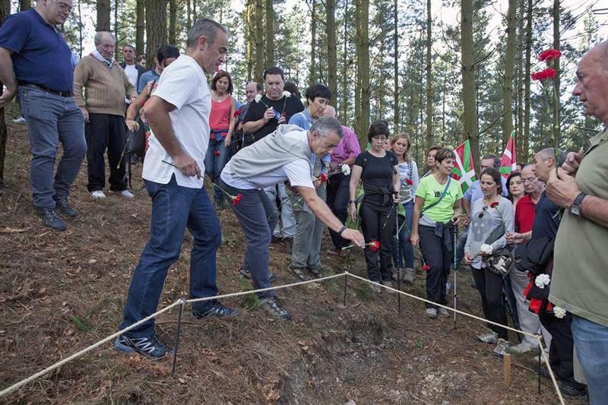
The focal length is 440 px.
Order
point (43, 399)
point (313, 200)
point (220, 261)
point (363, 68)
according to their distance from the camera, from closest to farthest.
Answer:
point (43, 399), point (313, 200), point (220, 261), point (363, 68)

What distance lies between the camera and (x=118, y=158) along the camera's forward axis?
232 inches

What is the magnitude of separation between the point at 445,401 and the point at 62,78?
4.69m

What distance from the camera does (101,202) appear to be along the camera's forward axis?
559 centimetres

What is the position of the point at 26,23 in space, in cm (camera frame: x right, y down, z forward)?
(-251, -162, 397)

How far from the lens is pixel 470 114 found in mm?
8945

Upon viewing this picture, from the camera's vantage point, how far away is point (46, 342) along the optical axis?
2.99 m

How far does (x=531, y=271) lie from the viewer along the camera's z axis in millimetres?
3900

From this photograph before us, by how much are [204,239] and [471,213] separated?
11.4ft

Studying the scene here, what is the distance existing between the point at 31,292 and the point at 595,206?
379 centimetres

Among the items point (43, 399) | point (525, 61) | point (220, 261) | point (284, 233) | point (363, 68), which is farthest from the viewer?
point (525, 61)

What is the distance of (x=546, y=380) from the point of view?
4285 millimetres

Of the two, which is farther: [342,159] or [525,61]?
[525,61]

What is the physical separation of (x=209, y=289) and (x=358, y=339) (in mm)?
1790

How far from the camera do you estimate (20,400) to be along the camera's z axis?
242cm

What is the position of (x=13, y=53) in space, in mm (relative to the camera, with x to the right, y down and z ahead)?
(-2634, -1350, 3979)

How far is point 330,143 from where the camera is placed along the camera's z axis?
11.9 ft

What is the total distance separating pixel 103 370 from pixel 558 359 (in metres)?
4.06

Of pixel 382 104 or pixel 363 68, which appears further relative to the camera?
pixel 382 104

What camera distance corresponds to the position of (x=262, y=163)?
12.5 ft

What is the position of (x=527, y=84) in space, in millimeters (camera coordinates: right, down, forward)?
(8243, -4338, 16172)

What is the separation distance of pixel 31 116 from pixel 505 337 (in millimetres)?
5580
